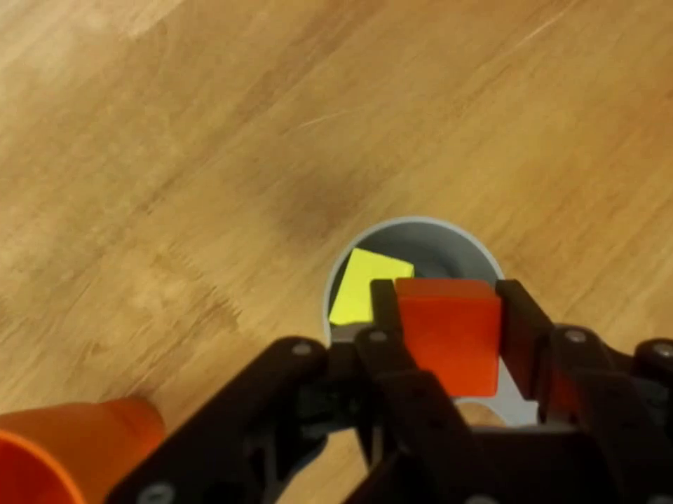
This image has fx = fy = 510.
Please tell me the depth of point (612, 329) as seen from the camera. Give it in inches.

11.6 inches.

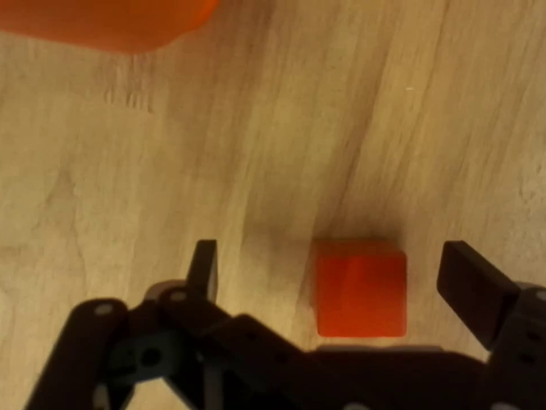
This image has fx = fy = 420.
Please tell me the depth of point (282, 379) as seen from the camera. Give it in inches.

3.1 inches.

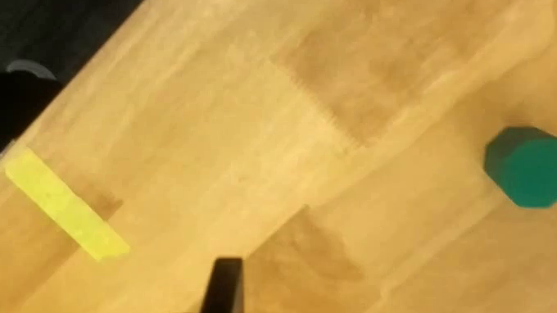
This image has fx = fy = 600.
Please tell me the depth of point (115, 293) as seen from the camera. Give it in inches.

15.4 inches.

